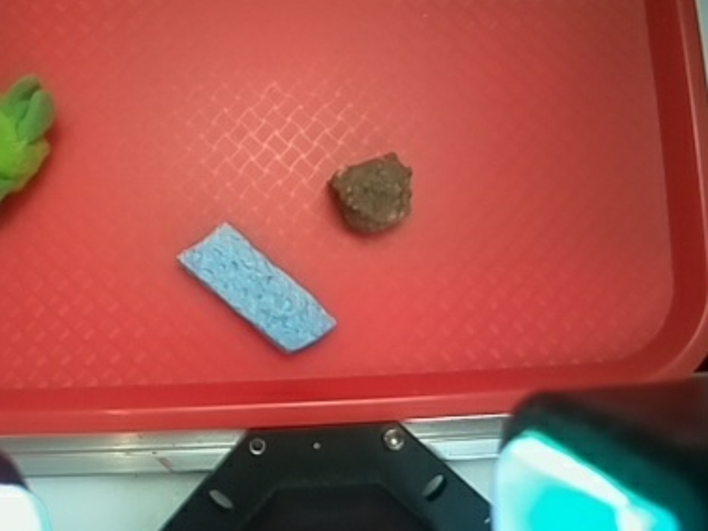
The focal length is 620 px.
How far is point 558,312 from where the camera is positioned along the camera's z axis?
0.300 meters

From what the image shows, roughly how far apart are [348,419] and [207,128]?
14.6 centimetres

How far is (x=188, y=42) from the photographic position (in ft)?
0.926

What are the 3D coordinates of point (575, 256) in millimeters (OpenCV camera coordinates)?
(104, -4, 303)

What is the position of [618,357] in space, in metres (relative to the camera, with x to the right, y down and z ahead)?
(0.125, 0.043, 0.303)

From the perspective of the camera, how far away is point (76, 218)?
27.0 centimetres

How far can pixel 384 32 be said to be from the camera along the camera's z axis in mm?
296

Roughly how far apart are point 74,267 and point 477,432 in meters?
0.197

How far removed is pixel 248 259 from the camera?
0.859 ft

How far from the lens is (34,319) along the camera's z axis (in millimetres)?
265

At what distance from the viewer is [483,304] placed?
0.295m

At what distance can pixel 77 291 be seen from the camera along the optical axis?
10.56 inches

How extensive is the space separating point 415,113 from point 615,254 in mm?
116

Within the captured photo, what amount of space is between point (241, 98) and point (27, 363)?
0.156 meters

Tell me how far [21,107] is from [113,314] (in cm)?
9.8

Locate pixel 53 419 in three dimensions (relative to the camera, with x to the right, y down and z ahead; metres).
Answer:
(-0.128, 0.067, 0.252)

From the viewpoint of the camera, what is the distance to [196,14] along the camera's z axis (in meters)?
0.284

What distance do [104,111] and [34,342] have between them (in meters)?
0.111
